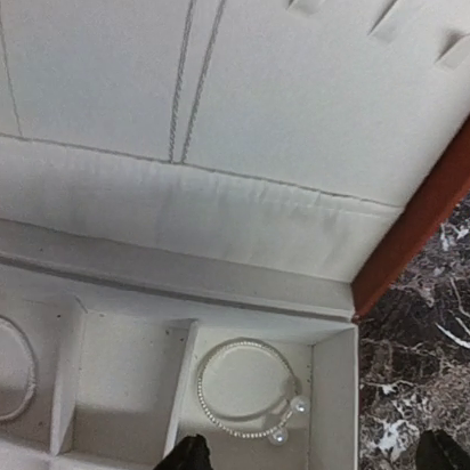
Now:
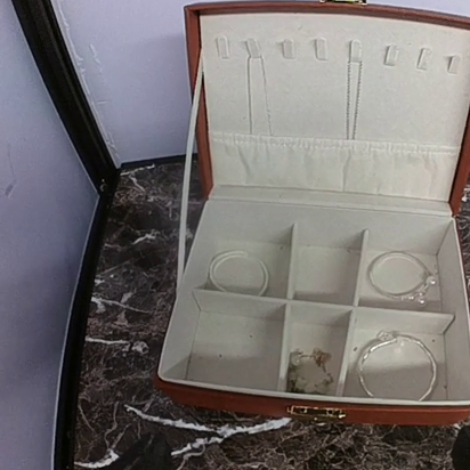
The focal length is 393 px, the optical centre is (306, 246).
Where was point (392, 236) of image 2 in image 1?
[243, 328]
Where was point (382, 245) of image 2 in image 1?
[226, 332]
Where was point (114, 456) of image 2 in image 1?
out of view
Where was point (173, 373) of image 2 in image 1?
out of view
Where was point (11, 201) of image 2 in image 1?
out of view
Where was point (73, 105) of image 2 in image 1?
out of view
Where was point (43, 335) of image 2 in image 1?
out of view
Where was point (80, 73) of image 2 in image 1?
out of view
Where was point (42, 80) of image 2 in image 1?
out of view
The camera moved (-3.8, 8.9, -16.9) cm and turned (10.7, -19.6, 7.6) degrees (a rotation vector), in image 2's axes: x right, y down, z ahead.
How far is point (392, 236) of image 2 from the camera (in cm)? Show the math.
Match in image 1: (243, 328)
Lens distortion: small
With the camera's turn undone = (243, 328) rotated by (-10.7, 19.6, -7.6) degrees = (397, 409)
Shift in y = 409 − 236 = 173 px
Pixels from centre = 409 − 246 = 163 px
Depth = (focal length × move down − pixels from centre × move ahead) ÷ shift = (393 × 8.9 − 163 × (-16.9)) ÷ 173 = (3497.7 − (-2754.7)) ÷ 173 = 6252.4 ÷ 173 = 36.1 cm
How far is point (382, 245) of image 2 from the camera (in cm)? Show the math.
Match in image 1: (226, 332)
Lens distortion: small
With the camera's turn undone = (226, 332) rotated by (-10.7, 19.6, -7.6) degrees = (379, 414)
Shift in y = 414 − 245 = 169 px
Pixels from centre = 414 − 246 = 168 px
Depth = (focal length × move down − pixels from centre × move ahead) ÷ shift = (393 × 8.9 − 168 × (-16.9)) ÷ 169 = (3497.7 − (-2839.2)) ÷ 169 = 6336.9 ÷ 169 = 37.5 cm
